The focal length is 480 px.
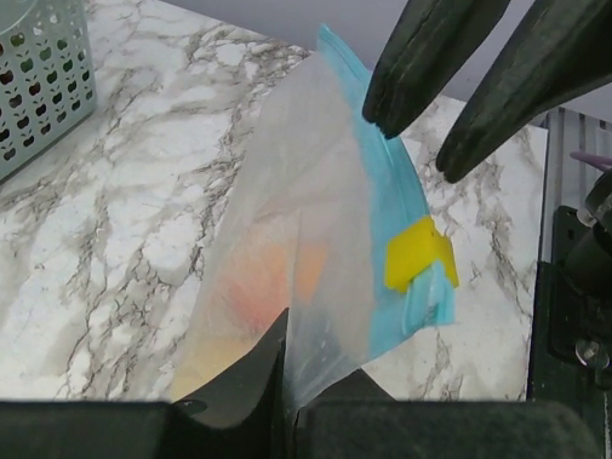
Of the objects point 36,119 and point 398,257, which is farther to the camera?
point 36,119

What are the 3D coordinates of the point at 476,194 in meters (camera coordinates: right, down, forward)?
(0.193, -0.039, 0.530)

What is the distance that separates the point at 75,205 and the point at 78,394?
0.612 ft

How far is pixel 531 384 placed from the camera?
381 mm

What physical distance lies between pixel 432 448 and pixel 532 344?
0.435 metres

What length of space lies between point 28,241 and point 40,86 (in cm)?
14.0

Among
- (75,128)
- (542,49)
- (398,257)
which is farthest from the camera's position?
(75,128)

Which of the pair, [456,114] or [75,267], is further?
[456,114]

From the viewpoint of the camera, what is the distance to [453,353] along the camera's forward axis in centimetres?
39.3

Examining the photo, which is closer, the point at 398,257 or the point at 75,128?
the point at 398,257

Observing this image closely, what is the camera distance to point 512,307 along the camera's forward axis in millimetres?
432

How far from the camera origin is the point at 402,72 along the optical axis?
7.5 centimetres

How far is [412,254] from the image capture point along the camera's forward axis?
86 millimetres

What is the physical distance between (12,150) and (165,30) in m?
0.309

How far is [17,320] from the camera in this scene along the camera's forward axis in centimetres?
36.7

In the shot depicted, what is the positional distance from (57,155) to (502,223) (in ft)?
1.527

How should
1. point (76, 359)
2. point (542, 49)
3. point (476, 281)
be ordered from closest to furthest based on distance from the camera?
1. point (542, 49)
2. point (76, 359)
3. point (476, 281)

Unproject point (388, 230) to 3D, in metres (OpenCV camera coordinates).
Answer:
(0.017, 0.000, 0.099)

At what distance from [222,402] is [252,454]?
0.088ft

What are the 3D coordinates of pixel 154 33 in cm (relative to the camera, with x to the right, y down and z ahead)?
(-20.3, -26.3, 66.1)

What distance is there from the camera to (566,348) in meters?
0.402

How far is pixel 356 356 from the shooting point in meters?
0.093

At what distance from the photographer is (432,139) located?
584mm
